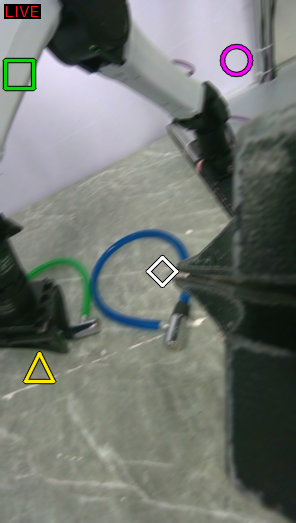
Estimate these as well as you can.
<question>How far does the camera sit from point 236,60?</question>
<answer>Approx. 71.9 cm.</answer>
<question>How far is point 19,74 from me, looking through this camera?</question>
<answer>Approx. 25.0 cm.</answer>
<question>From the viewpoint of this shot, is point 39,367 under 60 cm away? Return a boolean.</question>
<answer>True</answer>
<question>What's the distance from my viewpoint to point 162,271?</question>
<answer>Approx. 42.4 cm.</answer>
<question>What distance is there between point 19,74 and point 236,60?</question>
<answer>Approx. 70.0 cm.</answer>
